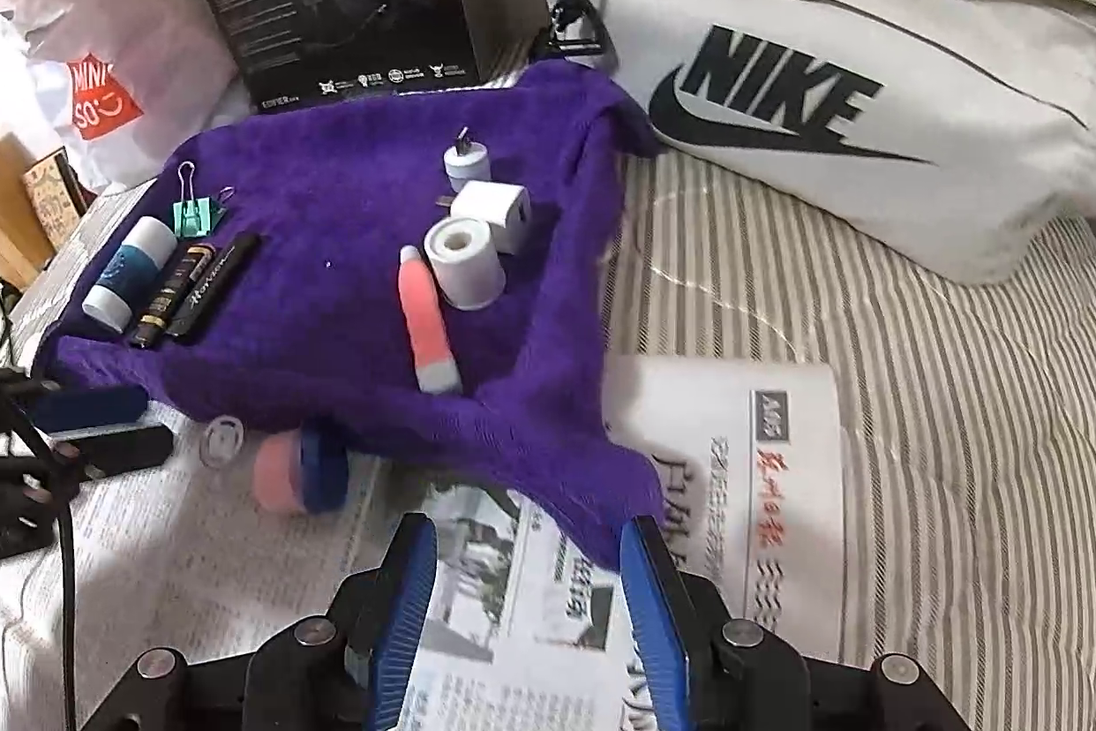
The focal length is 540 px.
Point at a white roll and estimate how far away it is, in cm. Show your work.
Pixel: (461, 250)
Edges: (450, 217), (480, 308)
Apparent span = √((480 − 450)² + (308 − 217)²) = 96 px
Actual span ≈ 4.2 cm
Distance = focal length × actual span / apparent span = 540 × 4.2 / 96 = 23.6 cm
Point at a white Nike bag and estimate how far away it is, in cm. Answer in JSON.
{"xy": [823, 18], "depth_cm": 16.5}
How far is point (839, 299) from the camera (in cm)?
21.7
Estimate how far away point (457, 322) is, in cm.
23.4
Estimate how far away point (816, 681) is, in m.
0.069
